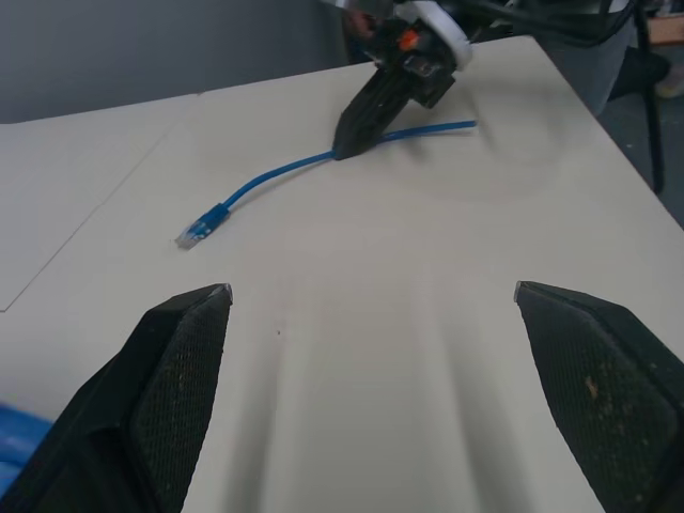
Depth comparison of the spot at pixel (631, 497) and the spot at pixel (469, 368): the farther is the spot at pixel (469, 368).
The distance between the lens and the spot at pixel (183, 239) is 29 centimetres.
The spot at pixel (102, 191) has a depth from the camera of 39 centimetres.
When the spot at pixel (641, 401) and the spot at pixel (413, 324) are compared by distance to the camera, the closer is the spot at pixel (641, 401).
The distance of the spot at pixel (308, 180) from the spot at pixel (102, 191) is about 21 centimetres.
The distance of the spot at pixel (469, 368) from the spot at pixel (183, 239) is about 21 centimetres.
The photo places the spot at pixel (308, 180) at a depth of 32 centimetres.
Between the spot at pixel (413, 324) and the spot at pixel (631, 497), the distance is 14 centimetres.
